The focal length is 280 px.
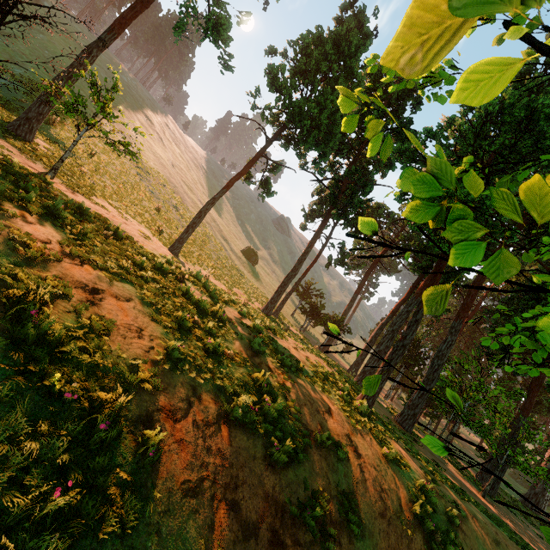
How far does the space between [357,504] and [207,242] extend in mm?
30761

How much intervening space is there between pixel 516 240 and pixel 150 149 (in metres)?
44.8

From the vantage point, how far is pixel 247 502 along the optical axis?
5.21m

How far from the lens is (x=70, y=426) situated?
143 inches

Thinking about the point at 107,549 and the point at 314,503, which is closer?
the point at 107,549

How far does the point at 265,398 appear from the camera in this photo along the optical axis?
736 centimetres

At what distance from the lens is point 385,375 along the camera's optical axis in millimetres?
13648

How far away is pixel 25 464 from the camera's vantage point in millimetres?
3109

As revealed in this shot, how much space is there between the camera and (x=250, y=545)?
479cm

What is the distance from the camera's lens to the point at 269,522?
5293mm

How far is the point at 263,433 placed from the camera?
6457 millimetres

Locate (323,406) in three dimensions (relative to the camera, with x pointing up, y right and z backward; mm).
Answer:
(-4520, 1675, -9484)

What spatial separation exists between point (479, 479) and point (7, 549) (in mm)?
31152

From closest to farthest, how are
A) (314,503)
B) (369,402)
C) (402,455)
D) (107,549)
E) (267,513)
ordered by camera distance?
(107,549) < (267,513) < (314,503) < (402,455) < (369,402)

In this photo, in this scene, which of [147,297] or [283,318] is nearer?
[147,297]

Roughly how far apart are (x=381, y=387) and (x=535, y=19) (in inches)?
542

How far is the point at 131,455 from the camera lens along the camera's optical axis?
4129 millimetres

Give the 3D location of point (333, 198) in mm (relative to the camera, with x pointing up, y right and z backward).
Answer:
(6079, 4585, -21734)

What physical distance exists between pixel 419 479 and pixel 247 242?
226 ft

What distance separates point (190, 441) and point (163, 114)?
9137 cm

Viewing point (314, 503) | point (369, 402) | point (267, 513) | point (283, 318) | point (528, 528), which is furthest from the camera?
point (283, 318)

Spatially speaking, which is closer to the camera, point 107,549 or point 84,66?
point 107,549

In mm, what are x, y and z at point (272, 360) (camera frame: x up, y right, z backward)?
(-3175, -80, -10211)
